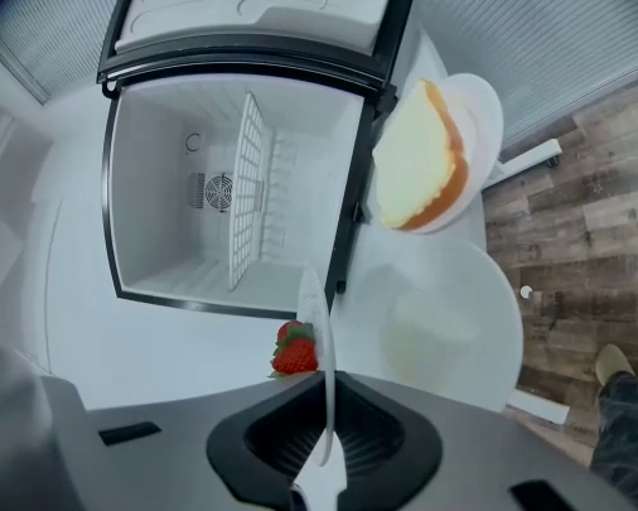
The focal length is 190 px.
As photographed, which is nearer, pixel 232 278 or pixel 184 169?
pixel 232 278

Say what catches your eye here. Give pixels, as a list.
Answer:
- pale mound [454, 327]

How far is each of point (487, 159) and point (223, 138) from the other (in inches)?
20.90

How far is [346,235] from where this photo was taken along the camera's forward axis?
31.7cm

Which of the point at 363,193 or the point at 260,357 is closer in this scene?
the point at 363,193

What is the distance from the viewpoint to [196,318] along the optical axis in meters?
0.603

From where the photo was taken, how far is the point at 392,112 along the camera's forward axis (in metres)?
0.258

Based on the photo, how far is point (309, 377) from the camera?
8.9 cm

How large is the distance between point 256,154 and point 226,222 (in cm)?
19.4

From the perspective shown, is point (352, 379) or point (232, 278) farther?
point (232, 278)

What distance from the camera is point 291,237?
20.43 inches

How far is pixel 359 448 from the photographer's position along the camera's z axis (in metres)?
0.062

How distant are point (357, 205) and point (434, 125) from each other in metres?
0.189

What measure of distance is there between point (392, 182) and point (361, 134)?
15.5 cm

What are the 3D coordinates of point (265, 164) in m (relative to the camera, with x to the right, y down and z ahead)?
(-0.135, -0.229, 0.459)

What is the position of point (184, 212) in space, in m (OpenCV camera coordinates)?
(-0.362, -0.123, 0.464)

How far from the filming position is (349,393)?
0.077 m

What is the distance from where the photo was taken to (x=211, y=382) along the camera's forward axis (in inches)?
22.93
